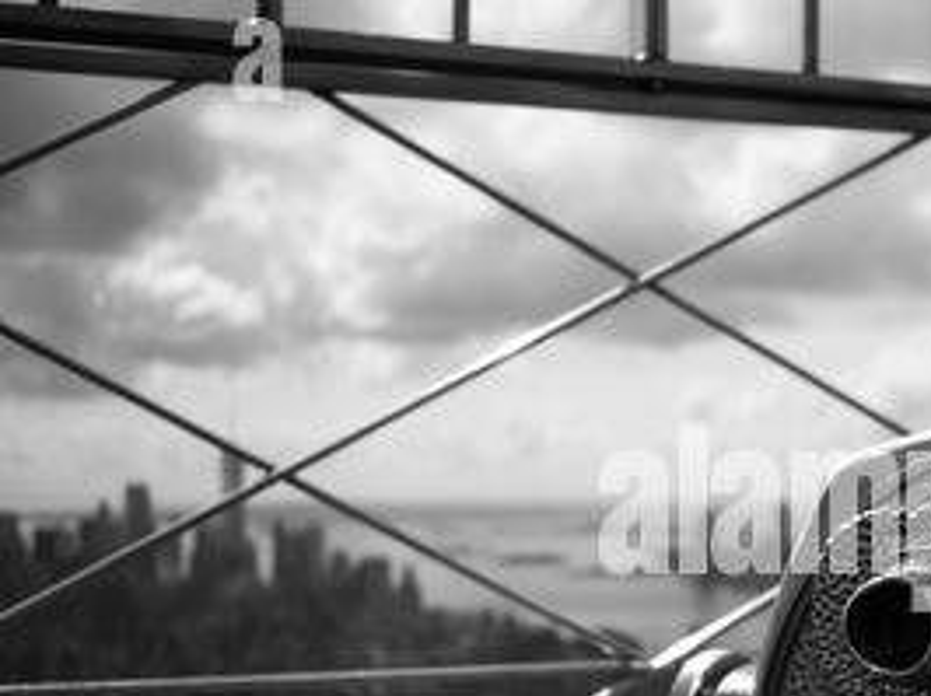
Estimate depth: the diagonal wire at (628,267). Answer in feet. Depth: 6.3 feet.
